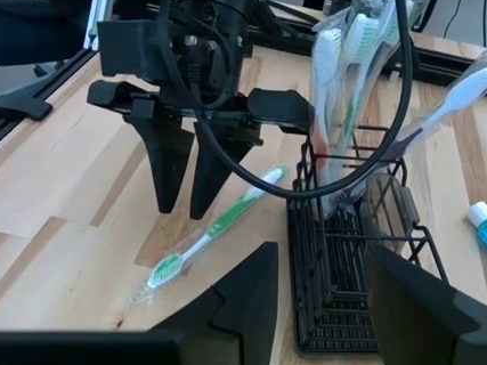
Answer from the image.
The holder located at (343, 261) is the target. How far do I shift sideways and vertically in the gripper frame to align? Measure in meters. Right by 0.039 metres and down by 0.111 metres.
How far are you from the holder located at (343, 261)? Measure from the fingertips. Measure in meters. 0.219 metres.
